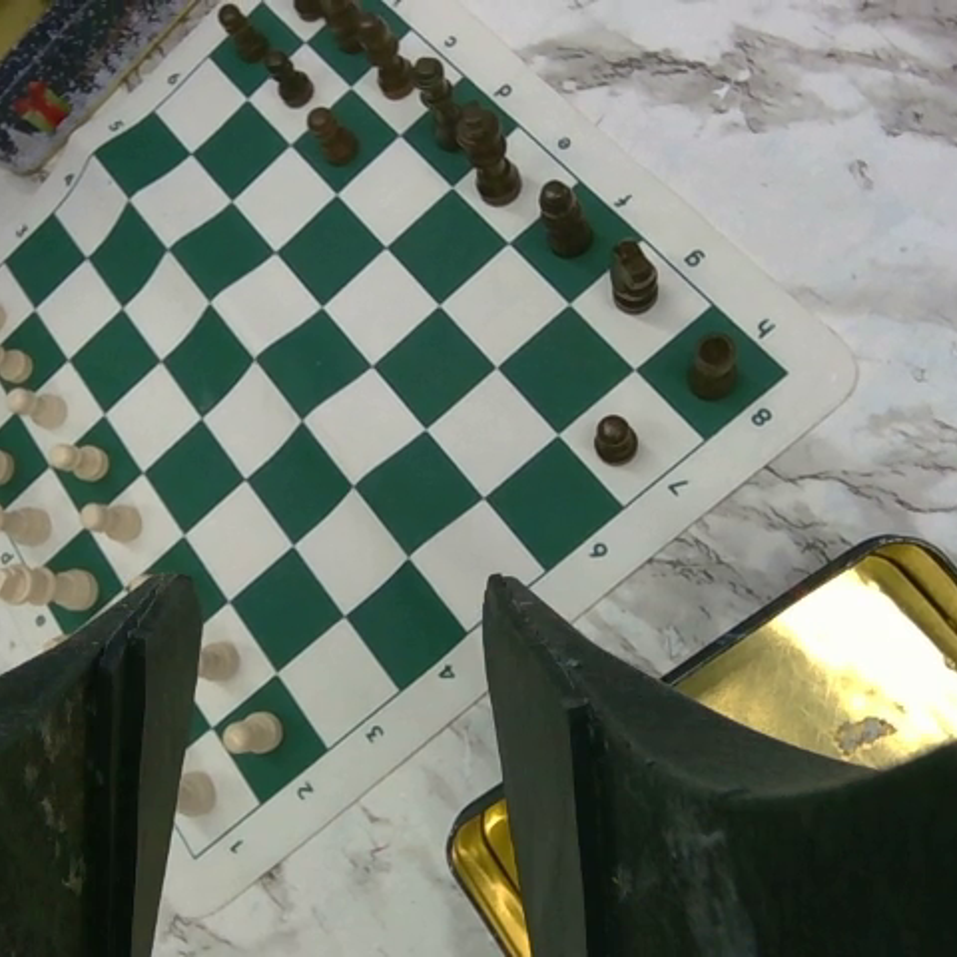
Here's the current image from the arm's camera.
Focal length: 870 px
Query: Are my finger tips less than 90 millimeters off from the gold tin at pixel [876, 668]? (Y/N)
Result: N.
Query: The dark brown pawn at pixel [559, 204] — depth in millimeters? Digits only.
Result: 306
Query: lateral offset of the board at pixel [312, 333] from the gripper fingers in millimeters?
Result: left 18
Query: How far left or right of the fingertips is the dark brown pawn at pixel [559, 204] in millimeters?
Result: right 74
